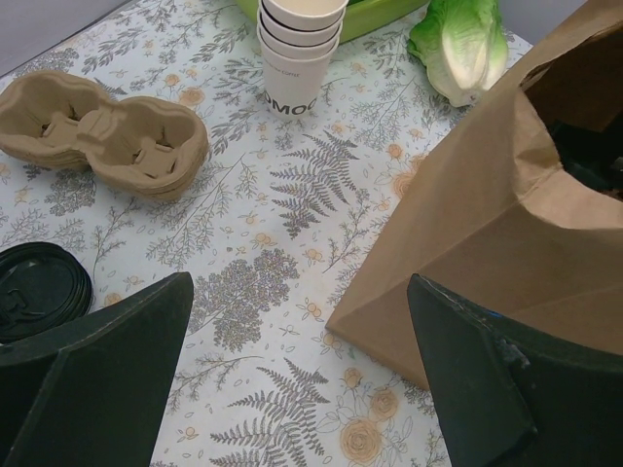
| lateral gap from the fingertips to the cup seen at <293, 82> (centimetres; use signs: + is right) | -1.2 |
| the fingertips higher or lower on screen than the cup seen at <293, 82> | lower |
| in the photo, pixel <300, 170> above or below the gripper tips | above |
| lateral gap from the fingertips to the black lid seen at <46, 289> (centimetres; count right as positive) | -23.5 |
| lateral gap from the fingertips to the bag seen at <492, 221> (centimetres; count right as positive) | 8.1 |
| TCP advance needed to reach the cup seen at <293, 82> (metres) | 0.320 |
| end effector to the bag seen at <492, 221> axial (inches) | 1.1 |
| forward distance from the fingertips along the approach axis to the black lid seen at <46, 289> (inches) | 4.0 |
